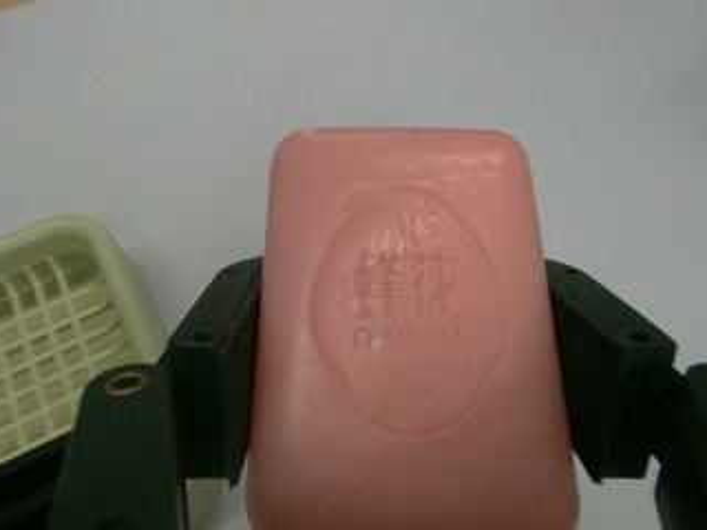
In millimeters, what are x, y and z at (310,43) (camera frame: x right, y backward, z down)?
(-26, -286, -134)

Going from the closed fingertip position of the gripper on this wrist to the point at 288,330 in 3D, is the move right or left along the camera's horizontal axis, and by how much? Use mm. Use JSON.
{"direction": "left", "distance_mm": 17}

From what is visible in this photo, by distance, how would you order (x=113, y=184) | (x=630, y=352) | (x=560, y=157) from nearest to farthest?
(x=630, y=352)
(x=113, y=184)
(x=560, y=157)

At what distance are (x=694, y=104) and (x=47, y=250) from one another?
333mm

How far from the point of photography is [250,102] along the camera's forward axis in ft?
0.844

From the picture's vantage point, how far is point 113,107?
0.826ft

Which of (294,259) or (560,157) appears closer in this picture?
(294,259)

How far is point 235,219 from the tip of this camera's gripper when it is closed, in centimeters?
12.5

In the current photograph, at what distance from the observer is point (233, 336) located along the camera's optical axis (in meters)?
0.068

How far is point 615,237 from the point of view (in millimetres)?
221

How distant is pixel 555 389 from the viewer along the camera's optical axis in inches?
2.76

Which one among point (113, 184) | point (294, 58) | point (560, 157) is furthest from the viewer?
point (294, 58)

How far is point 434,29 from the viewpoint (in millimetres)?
297

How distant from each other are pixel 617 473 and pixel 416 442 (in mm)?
31

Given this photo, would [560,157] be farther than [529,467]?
Yes

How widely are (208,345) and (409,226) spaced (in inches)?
1.31

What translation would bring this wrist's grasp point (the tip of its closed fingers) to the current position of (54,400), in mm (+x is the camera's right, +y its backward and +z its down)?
(-110, -47, 40)

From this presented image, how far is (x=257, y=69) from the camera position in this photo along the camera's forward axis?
0.271 meters

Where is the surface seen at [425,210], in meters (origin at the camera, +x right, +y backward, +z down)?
(0.011, -0.072, -0.008)

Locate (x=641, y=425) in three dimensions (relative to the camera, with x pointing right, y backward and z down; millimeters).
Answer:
(40, -67, 22)

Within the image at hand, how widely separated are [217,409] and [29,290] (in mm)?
156

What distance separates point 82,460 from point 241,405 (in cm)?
2.4

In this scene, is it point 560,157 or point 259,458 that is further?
point 560,157

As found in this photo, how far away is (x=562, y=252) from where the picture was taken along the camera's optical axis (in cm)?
21.6

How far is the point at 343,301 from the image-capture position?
0.224 feet

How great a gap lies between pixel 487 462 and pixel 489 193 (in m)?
0.039

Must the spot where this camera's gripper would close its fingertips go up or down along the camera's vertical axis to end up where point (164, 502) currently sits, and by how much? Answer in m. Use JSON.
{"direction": "down", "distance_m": 0.017}
